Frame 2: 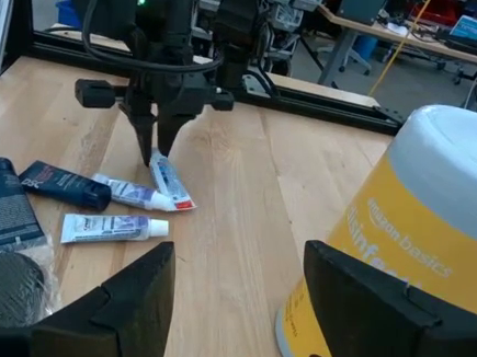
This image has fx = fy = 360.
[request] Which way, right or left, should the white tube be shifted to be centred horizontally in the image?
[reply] right
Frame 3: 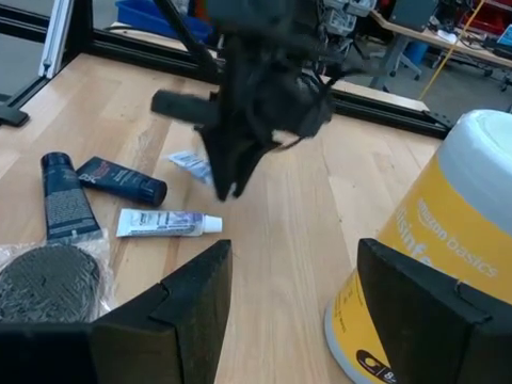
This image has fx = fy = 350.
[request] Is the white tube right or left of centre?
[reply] left
